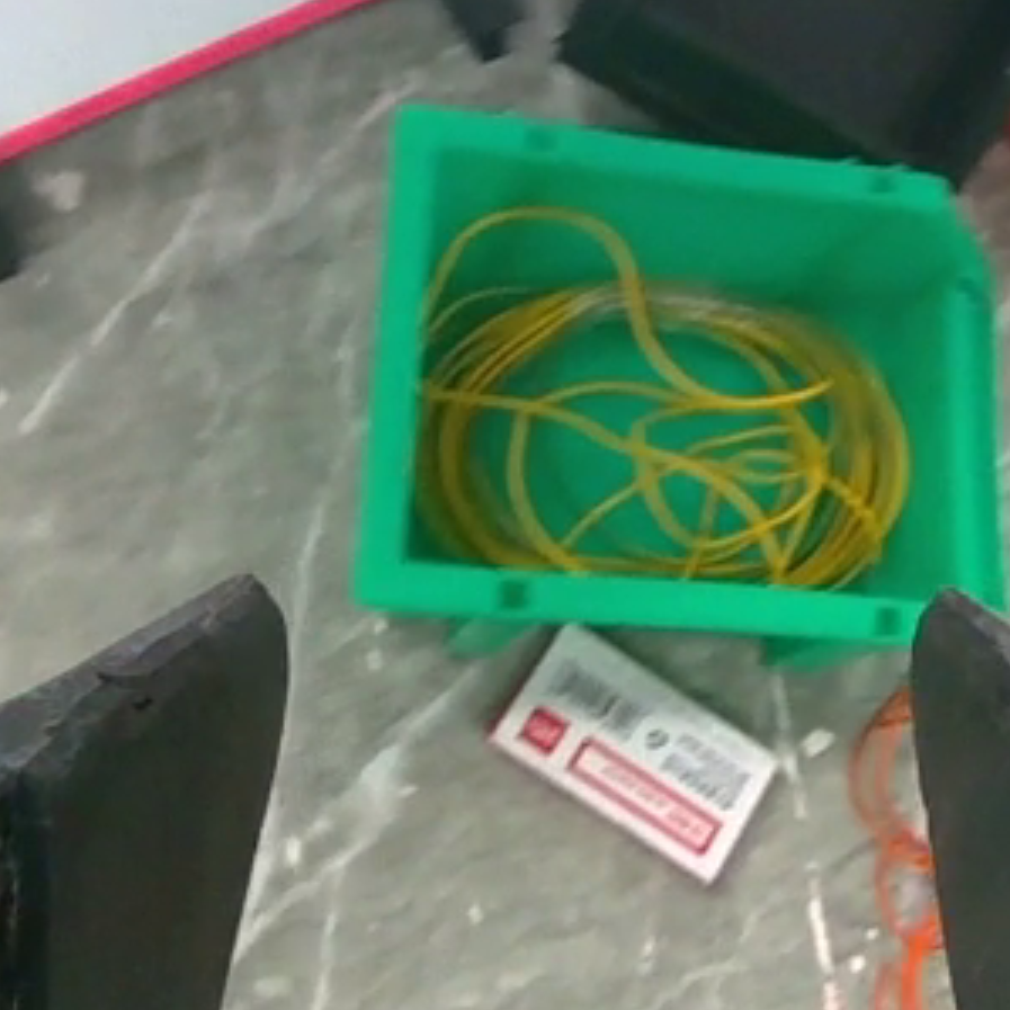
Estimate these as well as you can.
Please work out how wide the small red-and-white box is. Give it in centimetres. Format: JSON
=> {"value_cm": 3.7}
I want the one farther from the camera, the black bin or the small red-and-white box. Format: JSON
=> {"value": "black bin"}
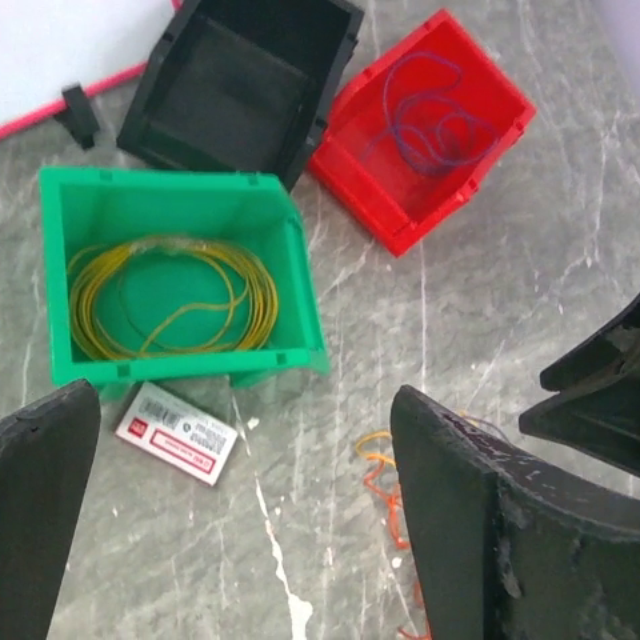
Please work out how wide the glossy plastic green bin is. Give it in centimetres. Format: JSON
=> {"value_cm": 12.1}
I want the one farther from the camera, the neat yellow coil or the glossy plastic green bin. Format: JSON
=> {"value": "neat yellow coil"}
